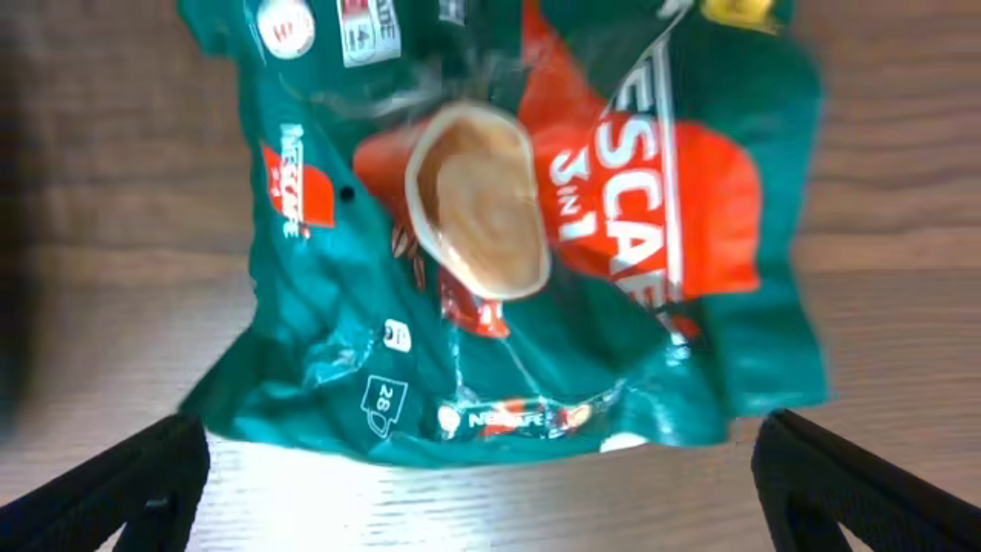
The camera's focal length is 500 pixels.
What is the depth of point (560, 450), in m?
0.171
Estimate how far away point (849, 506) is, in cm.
6.9
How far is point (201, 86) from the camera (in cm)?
21.4
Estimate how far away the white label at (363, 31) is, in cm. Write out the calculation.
True size: about 1.6 cm
Edges: (341, 34), (399, 27)
Size in the image = sqrt((399 - 341)^2 + (34 - 27)^2) = 58 px
Depth = focal length * true size / size in the image = 500 * 1.6 / 58 = 13.8 cm
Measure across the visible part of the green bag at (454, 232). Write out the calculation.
True size: about 21.0 cm
Edges: (254, 234), (792, 231)
Size in the image = sqrt((792 - 254)^2 + (234 - 231)^2) = 538 px
